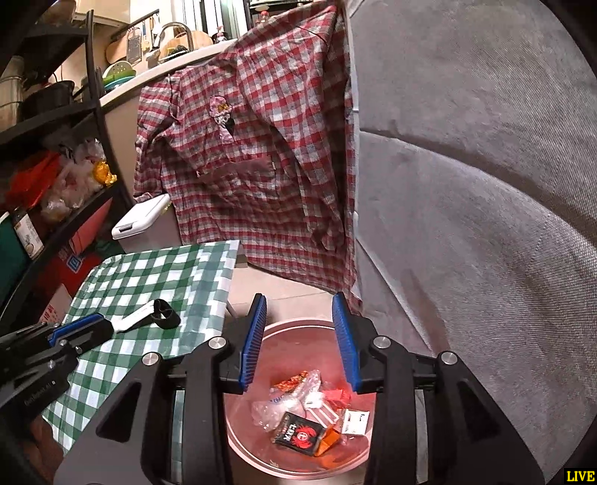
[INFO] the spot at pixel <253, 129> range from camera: 537 mm
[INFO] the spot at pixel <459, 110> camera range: 106 mm
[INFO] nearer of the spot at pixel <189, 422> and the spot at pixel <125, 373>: the spot at pixel <189, 422>
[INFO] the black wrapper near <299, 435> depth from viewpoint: 315 mm
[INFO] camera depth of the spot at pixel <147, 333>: 308 mm
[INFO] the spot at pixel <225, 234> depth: 842 mm
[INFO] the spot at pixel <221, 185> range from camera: 698 mm
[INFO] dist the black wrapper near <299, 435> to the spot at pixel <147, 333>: 328 mm
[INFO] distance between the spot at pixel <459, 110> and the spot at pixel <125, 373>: 504 mm
